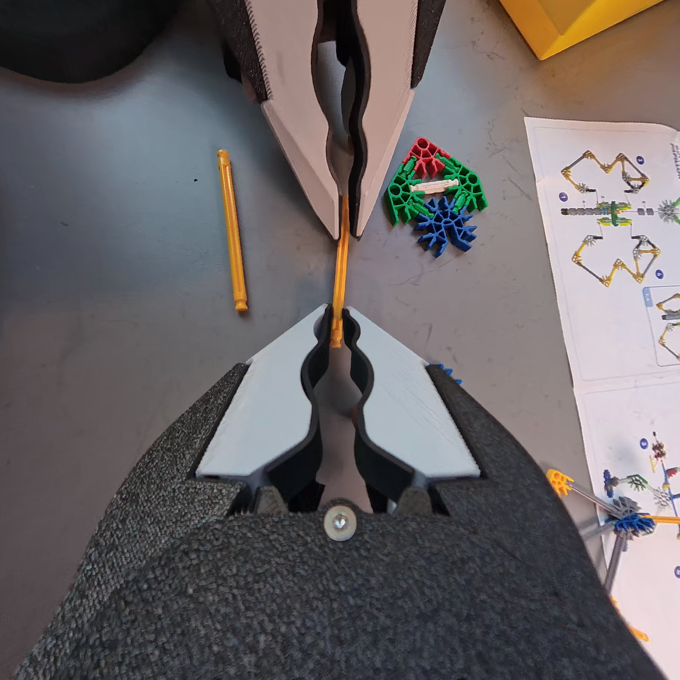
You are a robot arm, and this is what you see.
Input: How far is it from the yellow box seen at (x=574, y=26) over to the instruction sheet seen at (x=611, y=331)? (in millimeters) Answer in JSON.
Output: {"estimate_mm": 192}
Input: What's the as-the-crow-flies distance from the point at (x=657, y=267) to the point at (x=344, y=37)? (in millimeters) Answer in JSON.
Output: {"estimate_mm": 250}
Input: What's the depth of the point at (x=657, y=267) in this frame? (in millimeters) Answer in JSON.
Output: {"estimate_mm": 202}
